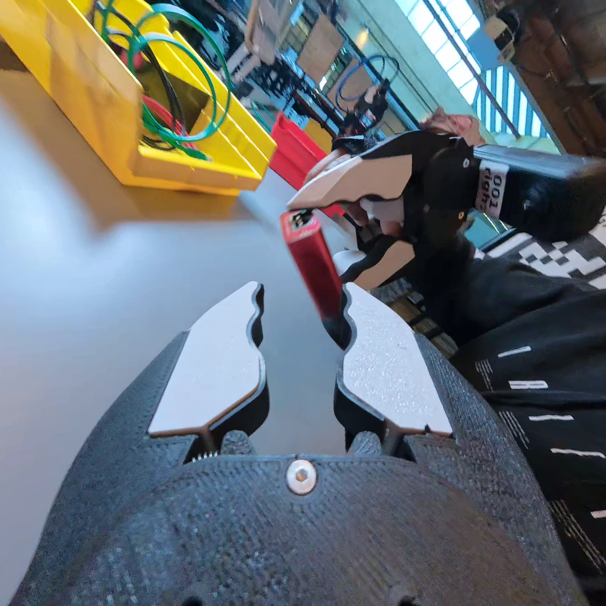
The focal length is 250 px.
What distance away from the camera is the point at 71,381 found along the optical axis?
15.1cm

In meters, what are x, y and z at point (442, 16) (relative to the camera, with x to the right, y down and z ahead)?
(2.410, -4.949, 4.398)

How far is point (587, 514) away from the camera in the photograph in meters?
0.198

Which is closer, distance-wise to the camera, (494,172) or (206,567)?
(206,567)

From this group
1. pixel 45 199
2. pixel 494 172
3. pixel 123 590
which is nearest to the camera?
pixel 123 590

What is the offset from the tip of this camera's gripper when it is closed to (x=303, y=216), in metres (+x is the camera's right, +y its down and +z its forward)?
(0.000, -0.045, 0.017)

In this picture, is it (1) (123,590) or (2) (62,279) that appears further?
(2) (62,279)

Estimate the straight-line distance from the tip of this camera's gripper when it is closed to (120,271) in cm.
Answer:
16.8

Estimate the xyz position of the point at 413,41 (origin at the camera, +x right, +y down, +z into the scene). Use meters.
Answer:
(2.061, -4.879, 4.738)

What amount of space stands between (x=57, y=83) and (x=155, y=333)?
29.6 cm

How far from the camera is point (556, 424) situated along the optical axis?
244 mm

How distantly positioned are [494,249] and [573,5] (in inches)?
188.97

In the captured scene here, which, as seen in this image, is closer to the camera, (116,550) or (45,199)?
(116,550)

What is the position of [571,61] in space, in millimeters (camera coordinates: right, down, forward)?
(3507, -3152, 3321)

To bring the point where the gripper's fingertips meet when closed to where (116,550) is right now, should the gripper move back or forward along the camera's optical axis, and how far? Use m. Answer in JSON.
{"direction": "back", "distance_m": 0.104}

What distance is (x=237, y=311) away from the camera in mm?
102

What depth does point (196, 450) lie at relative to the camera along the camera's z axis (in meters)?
0.060

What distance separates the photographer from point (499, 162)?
17.3 cm

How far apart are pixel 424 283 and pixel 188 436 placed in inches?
17.06

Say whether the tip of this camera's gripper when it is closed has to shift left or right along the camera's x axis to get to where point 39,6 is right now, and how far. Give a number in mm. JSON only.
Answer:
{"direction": "left", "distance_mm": 243}

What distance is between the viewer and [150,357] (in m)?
0.188

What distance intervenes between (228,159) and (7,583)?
0.468 metres

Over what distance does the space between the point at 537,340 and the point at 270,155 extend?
1.448 feet

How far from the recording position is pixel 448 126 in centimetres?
192.6

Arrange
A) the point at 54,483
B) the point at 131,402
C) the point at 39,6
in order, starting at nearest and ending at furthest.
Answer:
the point at 131,402
the point at 54,483
the point at 39,6

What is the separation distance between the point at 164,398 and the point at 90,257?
19.8cm

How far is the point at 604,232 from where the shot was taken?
534 millimetres
